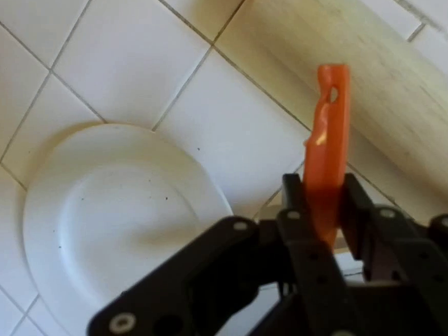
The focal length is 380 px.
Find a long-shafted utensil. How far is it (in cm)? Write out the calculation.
Location: (329, 125)
Edges: (305, 153), (346, 157)
Apparent size = √((346 - 305)² + (157 - 153)²) = 41 px
Actual size ≈ 1.7 cm
Distance = focal length × actual size / apparent size = 380 × 1.7 / 41 = 15.8 cm
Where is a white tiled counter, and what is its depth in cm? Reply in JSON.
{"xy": [239, 116], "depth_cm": 29.4}
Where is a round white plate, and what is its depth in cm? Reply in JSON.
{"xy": [127, 208], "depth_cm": 32.4}
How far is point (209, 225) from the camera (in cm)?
29.5
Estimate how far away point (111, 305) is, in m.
0.088
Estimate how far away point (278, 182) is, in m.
0.292
